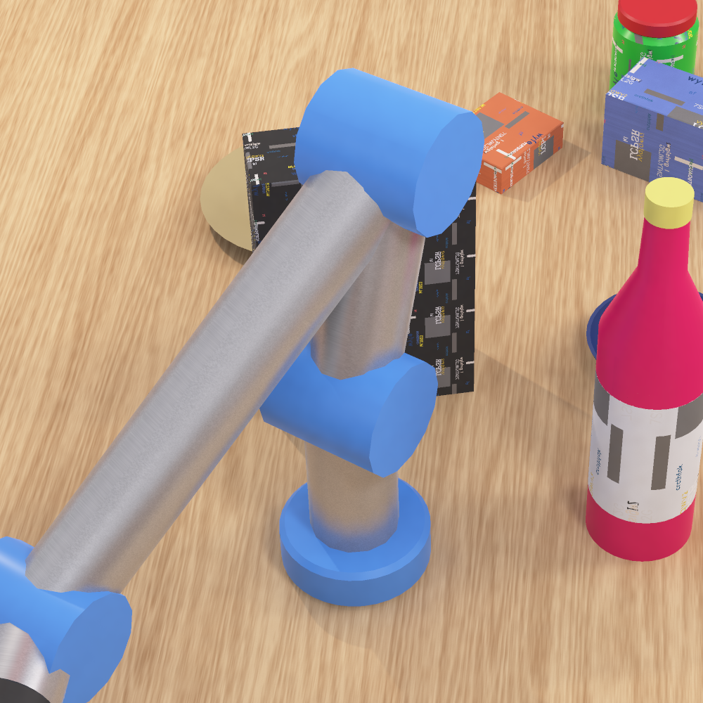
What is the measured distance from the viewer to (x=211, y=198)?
1.703m

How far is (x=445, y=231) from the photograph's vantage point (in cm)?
142.6

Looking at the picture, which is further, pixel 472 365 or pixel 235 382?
pixel 472 365

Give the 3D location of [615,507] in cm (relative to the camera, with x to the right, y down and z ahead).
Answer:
(18.3, 10.8, 138.0)

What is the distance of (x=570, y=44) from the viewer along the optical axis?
1879 mm

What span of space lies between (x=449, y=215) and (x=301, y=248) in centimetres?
9.7

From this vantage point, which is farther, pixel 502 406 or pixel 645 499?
pixel 502 406

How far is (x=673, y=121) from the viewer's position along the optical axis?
1.666m

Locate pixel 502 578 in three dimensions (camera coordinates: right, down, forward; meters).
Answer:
(0.106, 0.159, 1.401)

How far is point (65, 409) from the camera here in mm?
1540

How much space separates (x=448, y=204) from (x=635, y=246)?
0.462 metres

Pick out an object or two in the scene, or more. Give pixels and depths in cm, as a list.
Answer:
- bottle (649,392): 129.6 cm

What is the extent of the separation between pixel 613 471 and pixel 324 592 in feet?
0.707

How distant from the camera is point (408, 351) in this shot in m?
1.500

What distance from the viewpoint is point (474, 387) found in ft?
5.063

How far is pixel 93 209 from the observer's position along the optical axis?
172.0 centimetres

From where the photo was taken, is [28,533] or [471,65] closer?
[28,533]

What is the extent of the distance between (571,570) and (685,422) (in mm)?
151
